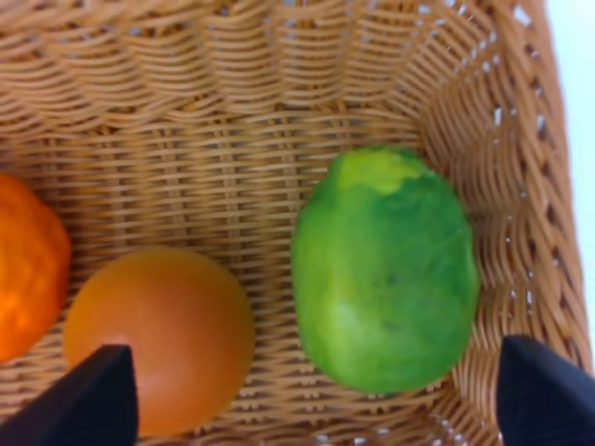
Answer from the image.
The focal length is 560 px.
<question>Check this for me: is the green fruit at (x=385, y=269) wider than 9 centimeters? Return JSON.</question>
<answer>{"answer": false}</answer>
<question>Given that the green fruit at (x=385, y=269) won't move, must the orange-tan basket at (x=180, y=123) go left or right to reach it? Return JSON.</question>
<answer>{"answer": "right"}</answer>
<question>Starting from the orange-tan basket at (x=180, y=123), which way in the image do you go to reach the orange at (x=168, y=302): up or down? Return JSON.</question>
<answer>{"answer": "down"}</answer>
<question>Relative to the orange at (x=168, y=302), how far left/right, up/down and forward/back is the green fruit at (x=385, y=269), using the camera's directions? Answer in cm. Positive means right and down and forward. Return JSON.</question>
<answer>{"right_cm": 7.3, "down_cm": -1.2, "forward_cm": -1.5}</answer>
